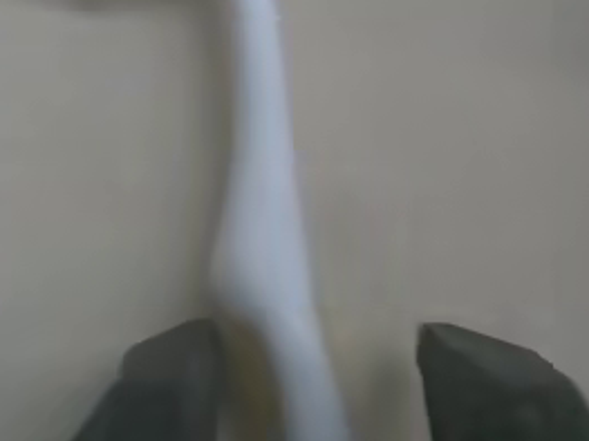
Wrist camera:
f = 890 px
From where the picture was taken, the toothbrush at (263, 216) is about 104 millimetres away.
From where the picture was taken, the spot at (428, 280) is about 110 millimetres away.
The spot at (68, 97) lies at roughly 111 millimetres from the camera.
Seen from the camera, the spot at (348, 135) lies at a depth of 113 millimetres.
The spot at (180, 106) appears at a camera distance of 113 millimetres.
